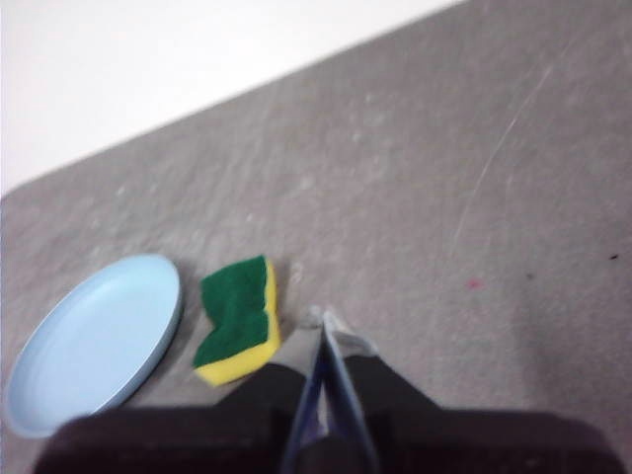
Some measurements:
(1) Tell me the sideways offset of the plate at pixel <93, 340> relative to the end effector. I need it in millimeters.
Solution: Close to 239 mm left.
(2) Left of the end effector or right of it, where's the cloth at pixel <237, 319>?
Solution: left
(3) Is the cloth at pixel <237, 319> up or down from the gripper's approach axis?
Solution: Shift down.
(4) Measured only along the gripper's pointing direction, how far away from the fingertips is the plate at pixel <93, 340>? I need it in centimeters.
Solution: Close to 28.0 cm.
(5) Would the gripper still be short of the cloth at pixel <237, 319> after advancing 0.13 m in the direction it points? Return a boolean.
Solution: true
